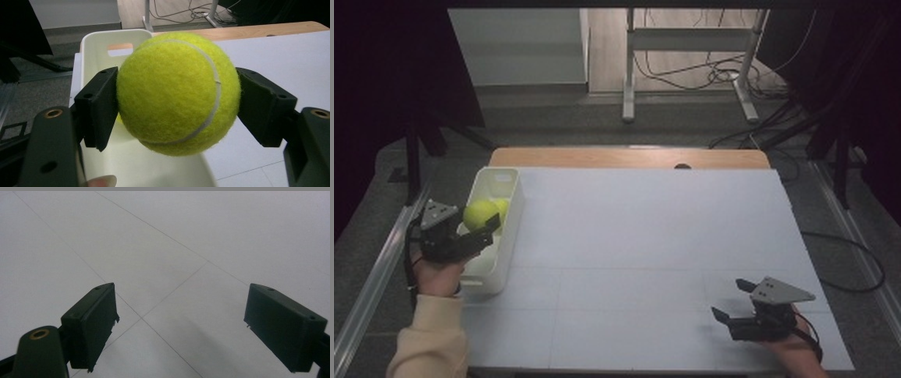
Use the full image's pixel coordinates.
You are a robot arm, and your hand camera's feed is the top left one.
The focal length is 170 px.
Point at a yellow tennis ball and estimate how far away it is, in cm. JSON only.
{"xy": [176, 91], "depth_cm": 7.9}
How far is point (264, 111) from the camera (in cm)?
8.1
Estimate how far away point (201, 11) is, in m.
2.243
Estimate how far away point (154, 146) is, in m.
0.092
